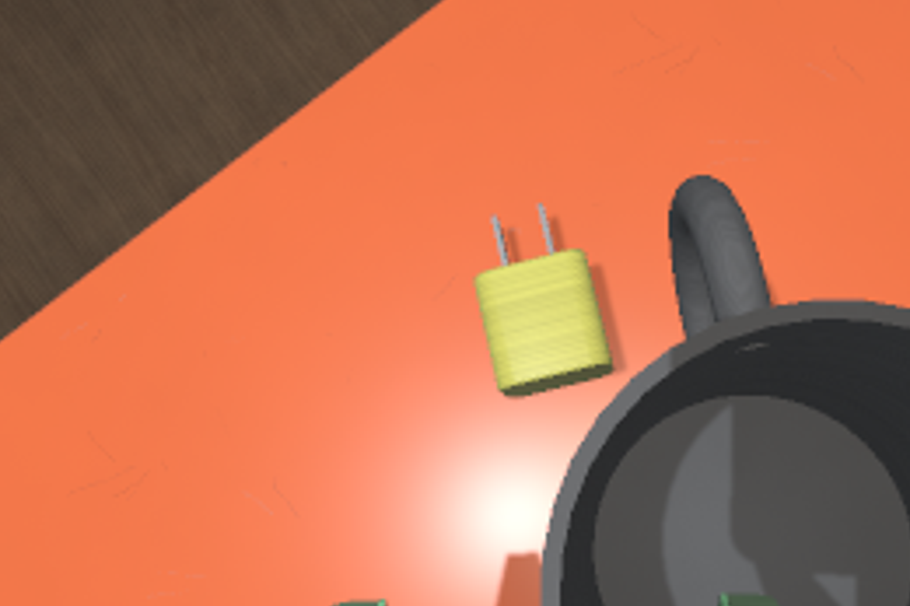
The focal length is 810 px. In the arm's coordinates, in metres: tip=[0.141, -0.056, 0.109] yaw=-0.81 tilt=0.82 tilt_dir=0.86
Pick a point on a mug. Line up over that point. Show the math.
Mug: pixel (876, 555)
Going straight down, the gripper lands at: (585, 561)
Error right in the picture ≈ 0.075 m
Error up in the picture ≈ 0.002 m
Picture right, in the arm's axes = (cos(yaw), sin(yaw)) = (cos(-0.81), sin(-0.81)) = (0.689, -0.724)
Picture up, in the arm's axes = (-sin(yaw), cos(yaw)) = (0.724, 0.689)
Move = error right · picture right + error up · picture up = 0.075 · (0.689, -0.724) + 0.002 · (0.724, 0.689) = (0.053, -0.053) m
New position = tip + move = (0.141, -0.056) + (0.053, -0.053) = (0.194, -0.109) m
Distance to move = √(0.053² + (-0.053)²) = 0.075 m
Lined up to begin with (within 0.02 m)? 0.075 ≥ 0.02, so no
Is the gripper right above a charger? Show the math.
Charger: pixel (540, 320)
Going straight down, the gripper lands at: (585, 561)
Error right in the picture ≈ -0.008 m
Error up in the picture ≈ 0.061 m
Picture right, in the arm's axes = (cos(yaw), sin(yaw)) = (cos(-0.81), sin(-0.81)) = (0.689, -0.724)
Picture up, in the arm's axes = (-sin(yaw), cos(yaw)) = (0.724, 0.689)
Move = error right · picture right + error up · picture up = -0.008 · (0.689, -0.724) + 0.061 · (0.724, 0.689) = (0.039, 0.048) m
New position = tip + move = (0.141, -0.056) + (0.039, 0.048) = (0.180, -0.008) m
Distance to move = √(0.039² + 0.048²) = 0.062 m
Lined up (within 0.02 m)? 0.062 ≥ 0.02, so no
